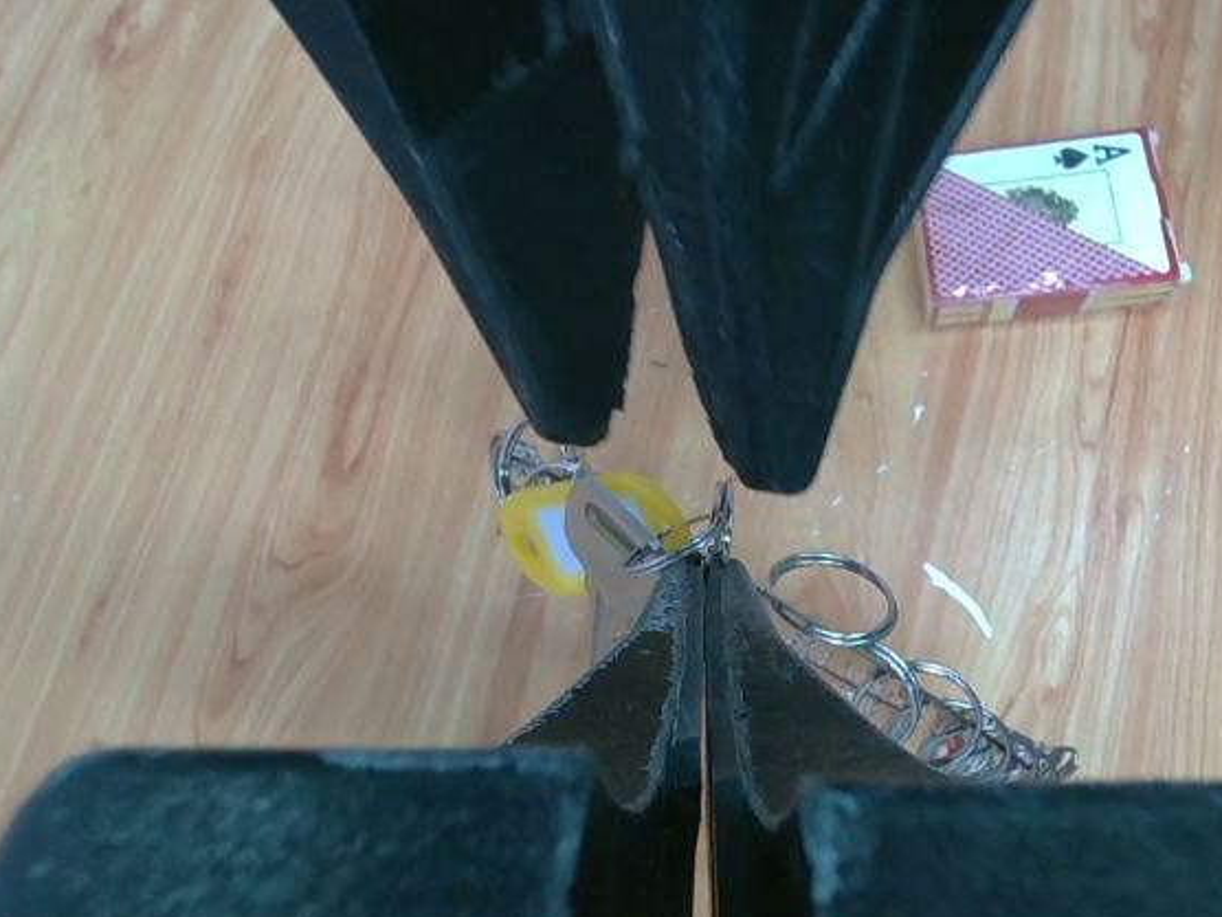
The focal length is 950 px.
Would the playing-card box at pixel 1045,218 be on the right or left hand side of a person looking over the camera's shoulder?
right
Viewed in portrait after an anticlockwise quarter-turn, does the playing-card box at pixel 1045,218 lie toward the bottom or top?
top
